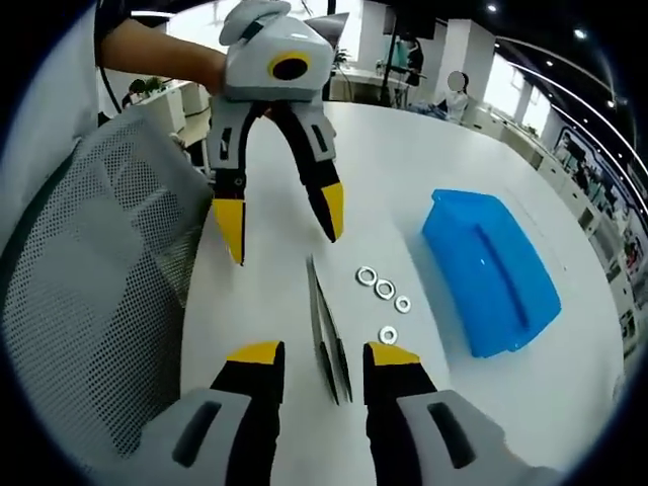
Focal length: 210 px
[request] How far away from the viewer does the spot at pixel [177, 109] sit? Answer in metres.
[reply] Estimated at 2.097 metres.
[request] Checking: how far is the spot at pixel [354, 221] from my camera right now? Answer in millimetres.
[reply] That's 227 millimetres.
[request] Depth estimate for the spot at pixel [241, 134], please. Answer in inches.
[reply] Approximately 5.2 inches.
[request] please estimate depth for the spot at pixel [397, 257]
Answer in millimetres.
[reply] 200 millimetres from the camera.
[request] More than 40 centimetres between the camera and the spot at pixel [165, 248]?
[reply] No
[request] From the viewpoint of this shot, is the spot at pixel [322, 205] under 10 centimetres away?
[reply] No
